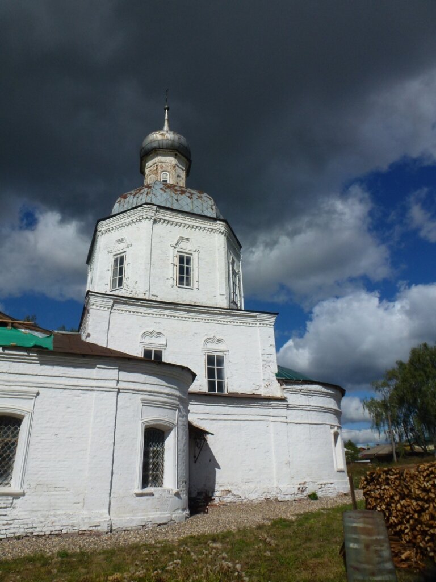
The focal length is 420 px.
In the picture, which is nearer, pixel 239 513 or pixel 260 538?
pixel 260 538

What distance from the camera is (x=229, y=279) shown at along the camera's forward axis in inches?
741

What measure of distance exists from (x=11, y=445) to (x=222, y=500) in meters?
7.89

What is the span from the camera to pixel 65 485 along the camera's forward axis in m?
9.38

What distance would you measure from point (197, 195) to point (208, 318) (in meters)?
6.69

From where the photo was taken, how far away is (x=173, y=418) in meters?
11.5

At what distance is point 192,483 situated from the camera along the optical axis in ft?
46.7

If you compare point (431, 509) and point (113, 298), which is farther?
point (113, 298)

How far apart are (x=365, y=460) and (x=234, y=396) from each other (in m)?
36.3

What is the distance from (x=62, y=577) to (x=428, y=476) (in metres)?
6.04

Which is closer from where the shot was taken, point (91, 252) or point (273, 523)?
point (273, 523)

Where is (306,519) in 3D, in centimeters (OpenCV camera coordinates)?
(232, 601, 1097)

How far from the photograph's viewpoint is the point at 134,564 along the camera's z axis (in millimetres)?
6723

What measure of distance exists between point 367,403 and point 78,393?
31712 millimetres

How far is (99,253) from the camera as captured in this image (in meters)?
18.7

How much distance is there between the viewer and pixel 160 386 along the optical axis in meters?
11.4

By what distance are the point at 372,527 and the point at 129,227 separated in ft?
50.9

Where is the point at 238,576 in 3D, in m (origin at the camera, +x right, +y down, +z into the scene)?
(0.31, 4.21, 6.17)

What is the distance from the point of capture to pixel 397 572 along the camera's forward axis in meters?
6.29

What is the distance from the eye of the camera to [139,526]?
9.81 metres

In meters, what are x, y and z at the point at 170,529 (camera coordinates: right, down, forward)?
(-1.12, 5.56, 9.73)

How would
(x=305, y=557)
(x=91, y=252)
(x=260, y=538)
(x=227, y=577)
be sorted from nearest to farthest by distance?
(x=227, y=577)
(x=305, y=557)
(x=260, y=538)
(x=91, y=252)

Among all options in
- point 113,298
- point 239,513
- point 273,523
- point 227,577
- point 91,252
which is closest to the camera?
point 227,577
